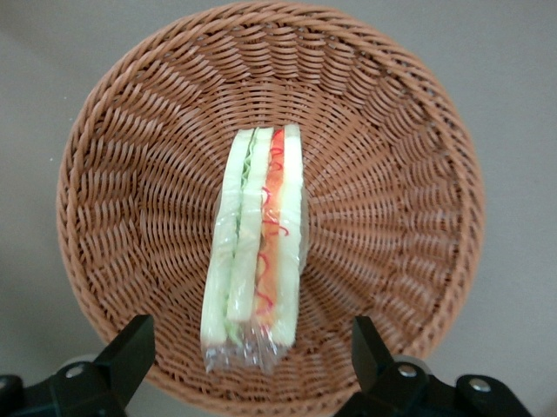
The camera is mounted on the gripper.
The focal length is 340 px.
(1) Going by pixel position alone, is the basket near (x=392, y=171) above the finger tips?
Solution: yes
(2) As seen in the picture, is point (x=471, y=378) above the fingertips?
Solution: no
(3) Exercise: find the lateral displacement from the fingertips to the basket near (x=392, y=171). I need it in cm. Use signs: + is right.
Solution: 10.0
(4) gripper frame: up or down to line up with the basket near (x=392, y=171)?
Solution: up
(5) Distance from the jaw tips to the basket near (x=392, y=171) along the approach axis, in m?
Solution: 0.113
